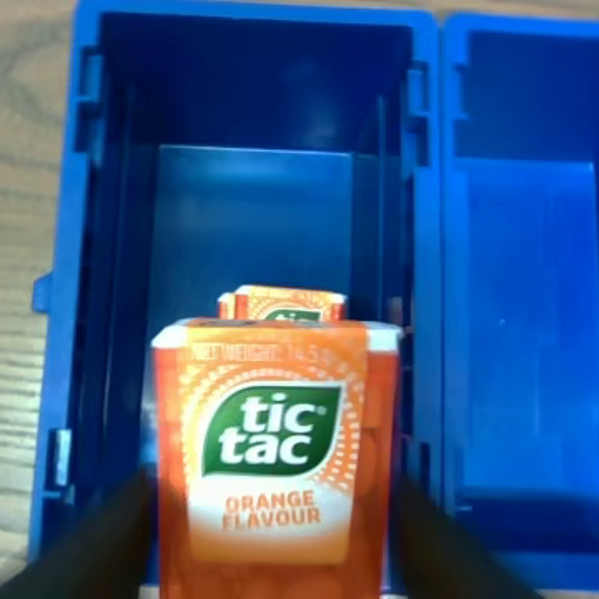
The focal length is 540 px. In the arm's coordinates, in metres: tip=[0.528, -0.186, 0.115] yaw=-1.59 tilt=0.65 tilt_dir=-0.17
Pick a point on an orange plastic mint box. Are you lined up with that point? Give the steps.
Orange plastic mint box: at (272, 466)
Going straight down, the gripper lands at: (262, 500)
Offset right in the picture ≈ 0.001 m
Offset up in the picture ≈ 0.006 m
Picture right, in the arm's axes = (cos(yaw), sin(yaw)) = (cos(-1.59), sin(-1.59)) = (-0.019, -1.000)
Picture up, in the arm's axes = (-sin(yaw), cos(yaw)) = (1.000, -0.019)
Move = offset right × picture right + offset up × picture up = 0.001 × (-0.019, -1.000) + 0.006 × (1.000, -0.019) = (0.006, -0.001) m
New position = tip + move = (0.528, -0.186) + (0.006, -0.001) = (0.534, -0.187) m
Distance to move = √(0.006² + (-0.001)²) = 0.006 m
Lined up (within 0.02 m)? 0.006 < 0.02, so yes
